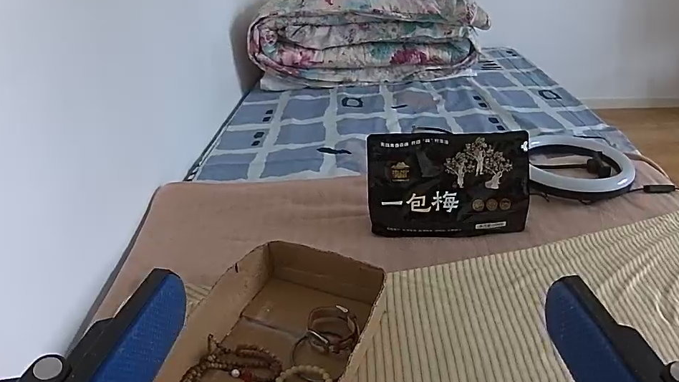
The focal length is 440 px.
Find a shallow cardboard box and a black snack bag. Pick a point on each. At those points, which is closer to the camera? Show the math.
Shallow cardboard box: at (342, 273), depth ≈ 51.8 cm
Black snack bag: at (447, 185), depth ≈ 62.7 cm
Comparison: 51.8 < 62.7
Closer to the camera: shallow cardboard box
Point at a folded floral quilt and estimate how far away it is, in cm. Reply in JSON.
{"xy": [367, 33], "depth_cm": 131.7}
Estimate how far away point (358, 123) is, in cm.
107.4
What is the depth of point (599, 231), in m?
0.601
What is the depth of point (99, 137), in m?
0.583
